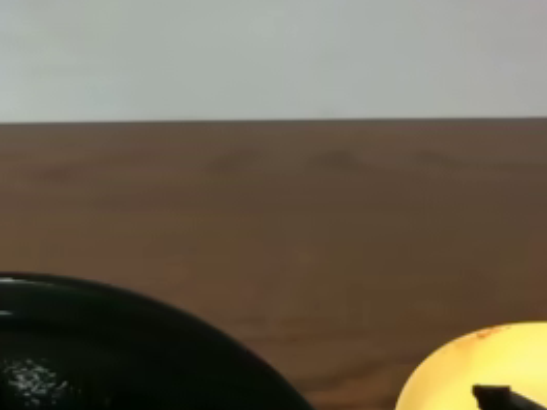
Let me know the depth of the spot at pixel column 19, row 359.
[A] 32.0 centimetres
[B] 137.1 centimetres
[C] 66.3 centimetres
[A] 32.0 centimetres
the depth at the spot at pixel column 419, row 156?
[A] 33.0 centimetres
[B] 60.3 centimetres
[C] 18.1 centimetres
[B] 60.3 centimetres
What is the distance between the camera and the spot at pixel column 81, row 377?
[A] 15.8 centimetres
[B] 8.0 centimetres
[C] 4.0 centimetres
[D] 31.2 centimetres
[D] 31.2 centimetres
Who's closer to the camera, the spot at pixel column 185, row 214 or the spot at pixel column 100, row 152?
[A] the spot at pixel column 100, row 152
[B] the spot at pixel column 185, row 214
[B] the spot at pixel column 185, row 214
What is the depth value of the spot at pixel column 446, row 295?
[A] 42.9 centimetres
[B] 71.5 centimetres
[A] 42.9 centimetres
